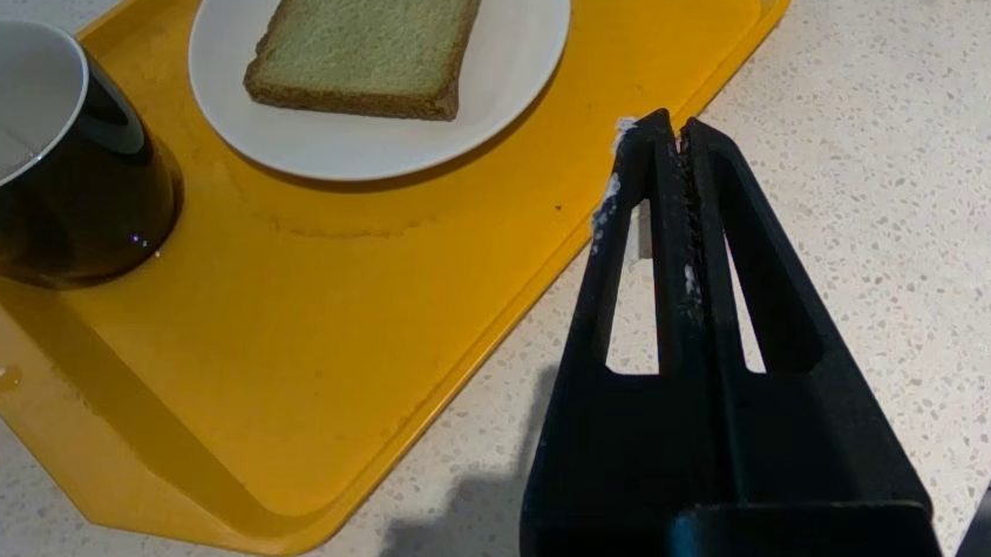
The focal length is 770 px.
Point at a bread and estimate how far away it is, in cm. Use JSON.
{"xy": [362, 43], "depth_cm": 38.7}
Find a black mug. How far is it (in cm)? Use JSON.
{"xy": [13, 205], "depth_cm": 28.6}
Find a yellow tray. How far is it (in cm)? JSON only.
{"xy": [216, 389], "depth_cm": 32.6}
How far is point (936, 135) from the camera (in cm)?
39.1
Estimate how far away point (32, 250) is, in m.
0.31
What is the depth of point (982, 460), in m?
0.31
